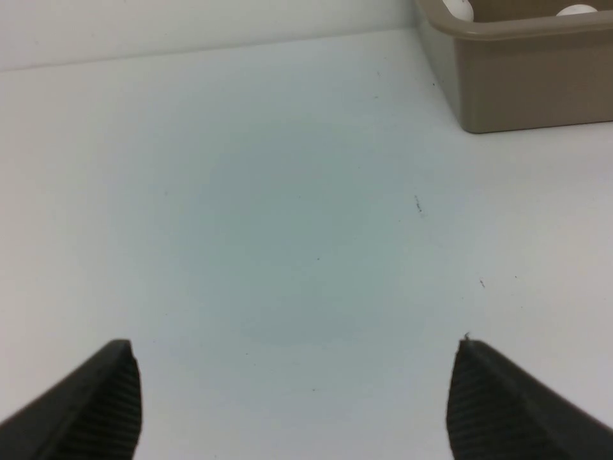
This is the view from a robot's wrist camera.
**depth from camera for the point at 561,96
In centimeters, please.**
Around 38.6 cm

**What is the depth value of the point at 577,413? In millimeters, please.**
Around 89 mm

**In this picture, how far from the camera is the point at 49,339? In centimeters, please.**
Around 30.4 cm

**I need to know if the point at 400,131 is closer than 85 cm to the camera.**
Yep

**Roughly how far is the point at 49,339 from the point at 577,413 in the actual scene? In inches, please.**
Around 11.1 in

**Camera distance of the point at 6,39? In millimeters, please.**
Around 536 mm

